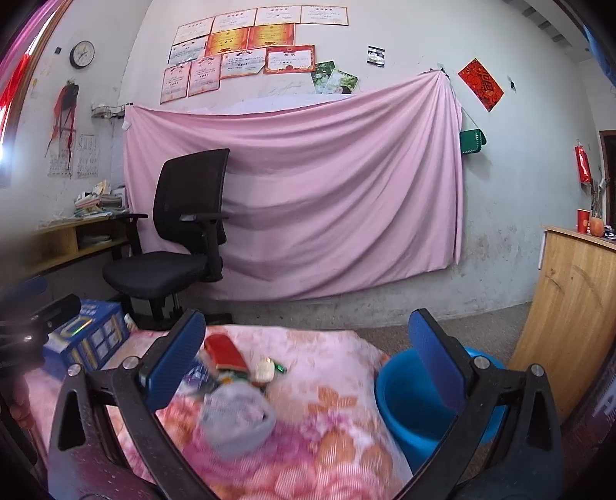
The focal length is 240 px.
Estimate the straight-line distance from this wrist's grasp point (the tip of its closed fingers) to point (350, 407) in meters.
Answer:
0.218

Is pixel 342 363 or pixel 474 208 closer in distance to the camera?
pixel 342 363

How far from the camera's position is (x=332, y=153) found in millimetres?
1088

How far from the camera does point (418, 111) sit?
1017 mm

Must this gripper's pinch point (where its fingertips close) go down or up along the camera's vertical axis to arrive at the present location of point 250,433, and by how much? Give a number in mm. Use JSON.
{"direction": "down", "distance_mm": 145}

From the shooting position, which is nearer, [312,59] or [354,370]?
[354,370]

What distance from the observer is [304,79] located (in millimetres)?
1043

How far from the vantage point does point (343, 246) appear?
3.789 ft

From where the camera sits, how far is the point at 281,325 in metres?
1.322

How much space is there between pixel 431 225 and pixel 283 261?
2.614 feet

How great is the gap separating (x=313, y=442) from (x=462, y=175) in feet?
4.730

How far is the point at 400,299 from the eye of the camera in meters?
1.268

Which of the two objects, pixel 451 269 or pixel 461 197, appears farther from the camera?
pixel 451 269

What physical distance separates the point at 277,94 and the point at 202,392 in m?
1.289

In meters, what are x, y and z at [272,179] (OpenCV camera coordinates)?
(-0.157, -0.323, 1.124)

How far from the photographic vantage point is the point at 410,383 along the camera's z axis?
0.410 m

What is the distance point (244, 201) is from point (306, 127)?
474mm

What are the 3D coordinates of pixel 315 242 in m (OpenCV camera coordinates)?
(0.058, -0.011, 1.154)

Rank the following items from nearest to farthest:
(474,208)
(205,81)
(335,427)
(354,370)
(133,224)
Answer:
(335,427) < (354,370) < (133,224) < (205,81) < (474,208)

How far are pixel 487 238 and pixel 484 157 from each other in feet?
1.689

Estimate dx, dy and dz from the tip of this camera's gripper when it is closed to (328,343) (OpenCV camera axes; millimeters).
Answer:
(44, 149, 285)

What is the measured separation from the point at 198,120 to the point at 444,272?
162.0 cm

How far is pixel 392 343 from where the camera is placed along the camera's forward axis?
113.7 cm

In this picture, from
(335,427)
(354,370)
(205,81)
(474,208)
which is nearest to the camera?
(335,427)

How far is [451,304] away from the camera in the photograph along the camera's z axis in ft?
4.160

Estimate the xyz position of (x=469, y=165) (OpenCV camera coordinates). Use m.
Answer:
(0.990, -0.471, 1.099)

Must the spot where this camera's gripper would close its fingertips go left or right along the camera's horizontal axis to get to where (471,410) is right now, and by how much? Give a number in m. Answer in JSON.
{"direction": "right", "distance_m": 0.045}
